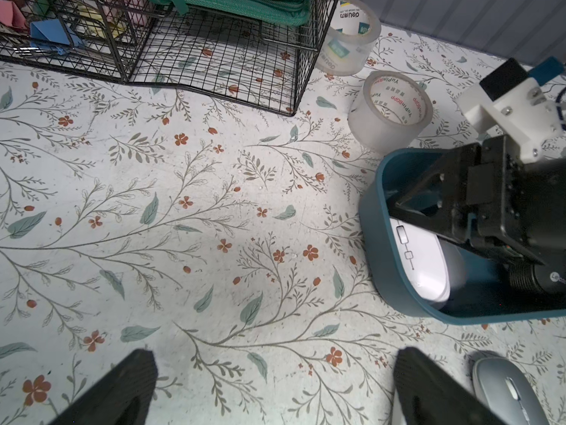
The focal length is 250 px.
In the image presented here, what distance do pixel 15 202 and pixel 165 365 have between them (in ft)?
0.682

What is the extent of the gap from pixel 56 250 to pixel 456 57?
0.656m

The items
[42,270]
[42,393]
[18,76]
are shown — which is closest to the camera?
[42,393]

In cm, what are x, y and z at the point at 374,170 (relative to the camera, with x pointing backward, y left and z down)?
(-34.1, -11.9, -5.1)

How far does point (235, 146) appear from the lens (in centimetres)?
31.2

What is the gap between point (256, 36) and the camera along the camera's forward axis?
15.69 inches

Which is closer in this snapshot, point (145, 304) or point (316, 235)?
point (145, 304)

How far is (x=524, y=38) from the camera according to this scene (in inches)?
20.47

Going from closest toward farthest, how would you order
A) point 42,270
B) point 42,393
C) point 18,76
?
1. point 42,393
2. point 42,270
3. point 18,76

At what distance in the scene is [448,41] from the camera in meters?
0.535

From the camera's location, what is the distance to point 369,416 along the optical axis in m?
0.229

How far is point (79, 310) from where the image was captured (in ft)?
0.700

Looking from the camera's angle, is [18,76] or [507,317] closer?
[507,317]

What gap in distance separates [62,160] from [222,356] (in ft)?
0.826

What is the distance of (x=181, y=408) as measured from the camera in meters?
0.202

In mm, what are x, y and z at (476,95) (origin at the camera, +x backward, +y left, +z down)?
(-227, -165, -94)

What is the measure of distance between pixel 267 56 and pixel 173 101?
0.522 ft

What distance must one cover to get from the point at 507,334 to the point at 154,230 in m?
0.390

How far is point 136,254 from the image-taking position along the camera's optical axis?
0.241m

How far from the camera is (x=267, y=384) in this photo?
222 mm

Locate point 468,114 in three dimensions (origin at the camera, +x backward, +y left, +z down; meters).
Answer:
(-0.231, -0.161, -0.080)

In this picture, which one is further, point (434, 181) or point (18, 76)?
point (18, 76)

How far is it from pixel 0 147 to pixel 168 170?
17.0 cm
